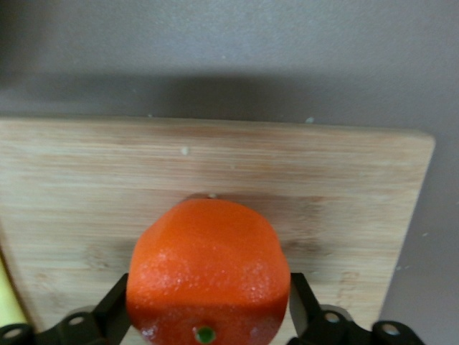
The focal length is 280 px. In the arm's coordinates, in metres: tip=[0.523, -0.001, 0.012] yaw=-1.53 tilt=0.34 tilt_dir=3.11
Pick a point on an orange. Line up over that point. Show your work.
Orange: pixel (209, 269)
Where the gripper would land: (214, 277)
Error right in the image ≈ 0.004 m
Error up in the image ≈ 0.050 m
Image right, in the arm's axes = (cos(yaw), sin(yaw)) = (cos(-1.53), sin(-1.53)) = (0.041, -0.999)
Image up, in the arm's axes = (-sin(yaw), cos(yaw)) = (0.999, 0.041)
Move = error right * image right + error up * image up = 0.004 * (0.041, -0.999) + 0.050 * (0.999, 0.041) = (0.050, -0.002) m
Target = tip + move = (0.523, -0.001) + (0.050, -0.002) = (0.573, -0.003) m
Distance to move = sqrt(0.050^2 + (-0.002)^2) = 0.050 m
Lined up before moving (within 0.02 m)? 0.050 >= 0.02, so no
